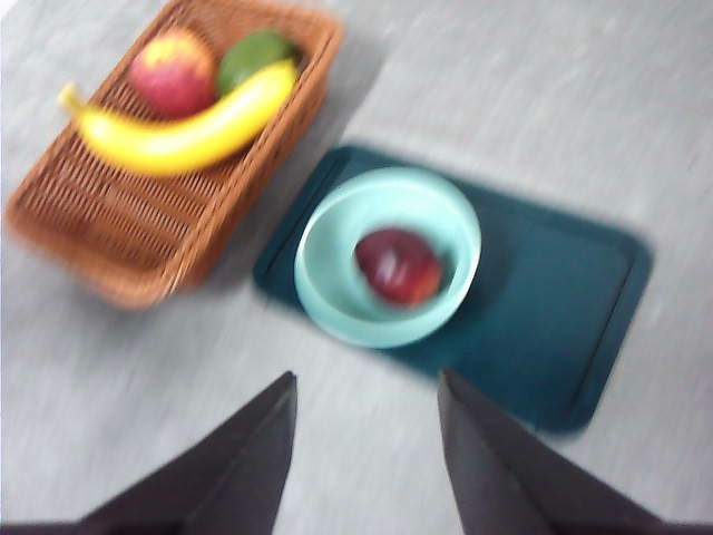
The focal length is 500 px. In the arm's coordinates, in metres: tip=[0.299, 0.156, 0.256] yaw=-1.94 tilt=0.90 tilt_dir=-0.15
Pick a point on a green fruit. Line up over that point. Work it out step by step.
Green fruit: at (254, 57)
Spot straight below the gripper: (458, 481)
Error right in the image ≈ -0.132 m
Error up in the image ≈ 0.318 m
Image right, in the arm's axes = (cos(yaw), sin(yaw)) = (cos(-1.94), sin(-1.94)) = (-0.361, -0.933)
Image up, in the arm's axes = (-sin(yaw), cos(yaw)) = (0.933, -0.361)
Move = error right × image right + error up × image up = -0.132 × (-0.361, -0.933) + 0.318 × (0.933, -0.361) = (0.344, 0.008) m
Goal = tip + move = (0.299, 0.156) + (0.344, 0.008) = (0.643, 0.164) m
Length of the move = √(0.344² + 0.008²) = 0.344 m
Lined up before moving (within 0.02 m)? 0.344 ≥ 0.02, so no
